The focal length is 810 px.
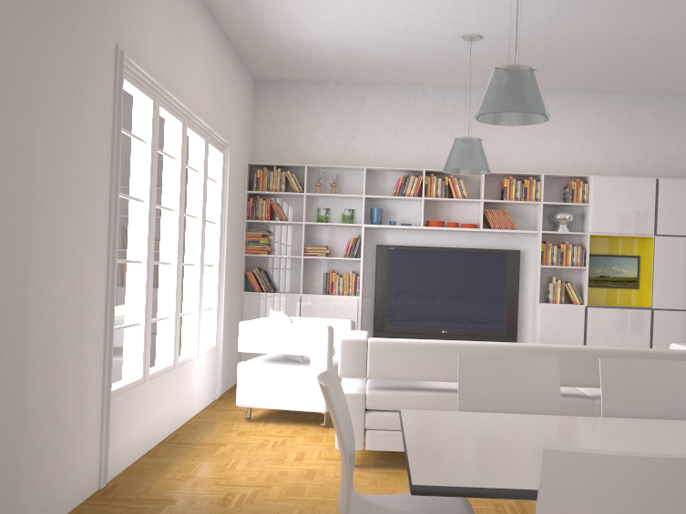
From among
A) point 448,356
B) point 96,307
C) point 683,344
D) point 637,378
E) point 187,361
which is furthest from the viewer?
point 187,361

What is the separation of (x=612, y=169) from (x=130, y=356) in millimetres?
6329

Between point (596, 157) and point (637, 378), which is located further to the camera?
point (596, 157)

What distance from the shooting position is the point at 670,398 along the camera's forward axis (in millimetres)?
3673

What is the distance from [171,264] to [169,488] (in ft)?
6.63

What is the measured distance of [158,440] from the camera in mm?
5848

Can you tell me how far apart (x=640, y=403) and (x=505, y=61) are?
5.30 metres

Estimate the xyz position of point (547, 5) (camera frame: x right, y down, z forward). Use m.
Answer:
(1.65, -2.03, 6.51)

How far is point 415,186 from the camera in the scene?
9131 millimetres

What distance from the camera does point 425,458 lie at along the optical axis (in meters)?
2.45

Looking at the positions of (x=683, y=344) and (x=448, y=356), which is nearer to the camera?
(x=448, y=356)

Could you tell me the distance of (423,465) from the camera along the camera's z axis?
237 centimetres

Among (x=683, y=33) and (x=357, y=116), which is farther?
(x=357, y=116)

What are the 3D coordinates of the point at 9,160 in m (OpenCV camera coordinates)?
(-1.21, -0.35, 2.99)

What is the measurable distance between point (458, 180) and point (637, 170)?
2145mm

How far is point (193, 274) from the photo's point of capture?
697cm

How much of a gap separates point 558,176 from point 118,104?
5.88 m

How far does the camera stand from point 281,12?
7015 mm

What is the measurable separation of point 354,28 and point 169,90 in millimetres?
2282

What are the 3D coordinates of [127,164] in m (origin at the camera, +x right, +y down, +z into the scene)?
(-1.34, -0.58, 5.09)

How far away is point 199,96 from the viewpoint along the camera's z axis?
22.1 feet

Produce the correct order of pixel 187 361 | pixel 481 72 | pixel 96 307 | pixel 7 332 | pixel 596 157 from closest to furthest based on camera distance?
pixel 7 332 → pixel 96 307 → pixel 187 361 → pixel 481 72 → pixel 596 157

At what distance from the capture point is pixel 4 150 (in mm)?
2943
